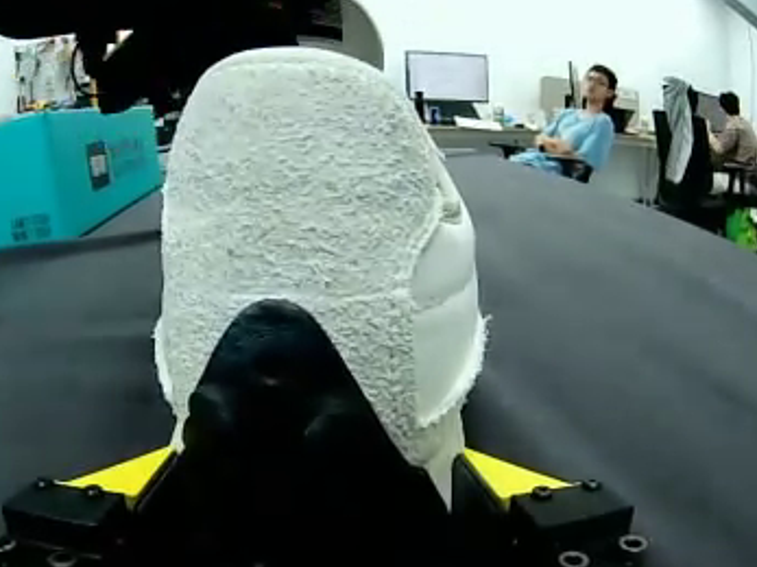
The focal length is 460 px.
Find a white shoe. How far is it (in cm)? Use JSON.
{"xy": [313, 195], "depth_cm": 8.9}
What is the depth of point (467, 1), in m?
2.790
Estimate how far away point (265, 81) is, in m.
0.090
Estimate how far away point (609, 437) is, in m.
0.132
